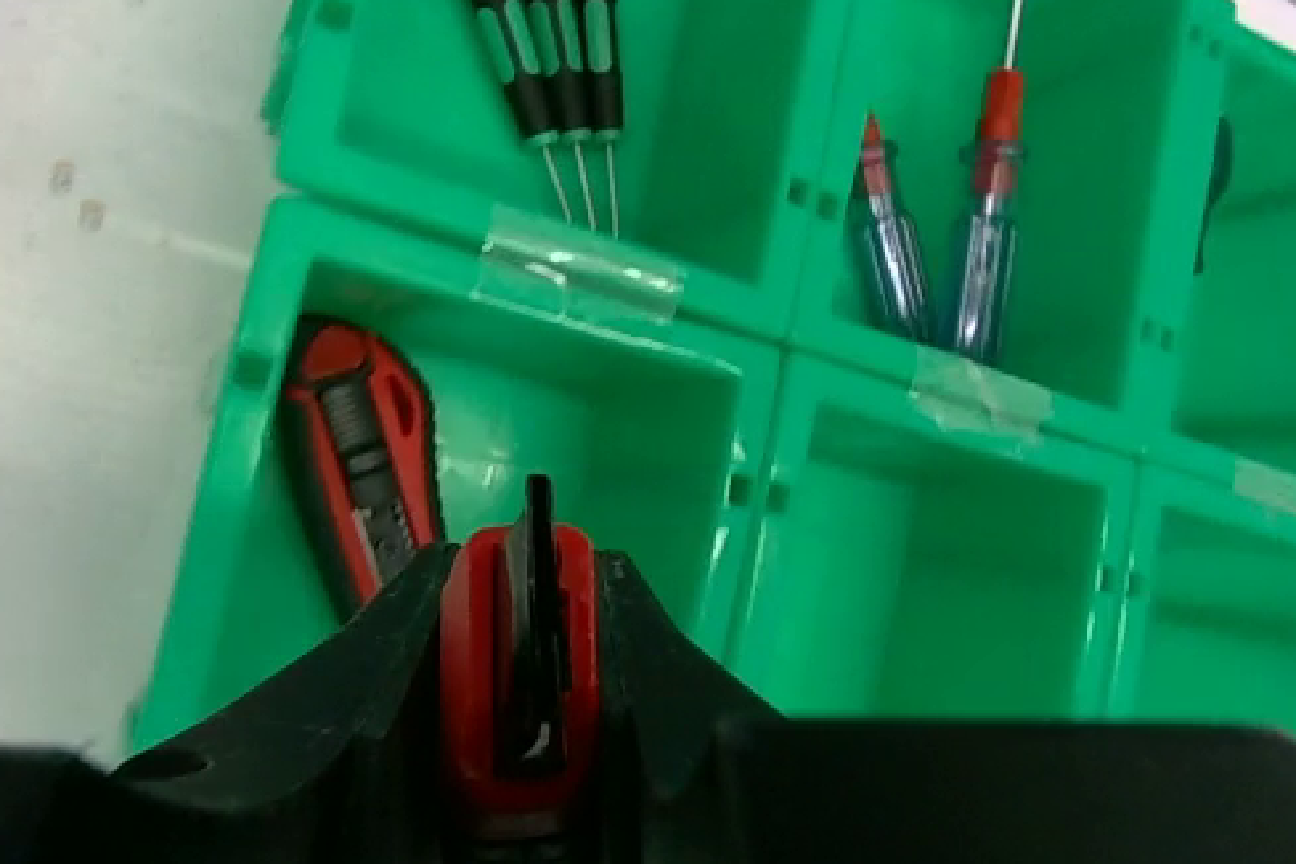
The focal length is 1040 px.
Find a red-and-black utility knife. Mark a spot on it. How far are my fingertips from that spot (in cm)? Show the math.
Where the fingertips would meet: pixel (522, 571), depth ≈ 14.9 cm
Red-and-black utility knife: pixel (353, 401), depth ≈ 25.8 cm
Ahead = object depth − fingertip depth = 25.8 − 14.9 = 10.9 cm
Right of the fingertips ≈ -4.6 cm
Down from the fingertips ≈ -3.0 cm
Total distance = √(ahead² + right² + down²) = √(10.9² + (-4.6)² + (-3.0)²) = 12.2 cm
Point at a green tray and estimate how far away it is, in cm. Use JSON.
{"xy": [1254, 608], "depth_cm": 35.2}
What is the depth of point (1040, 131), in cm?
33.0
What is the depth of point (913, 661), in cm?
33.0
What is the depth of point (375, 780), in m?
0.09
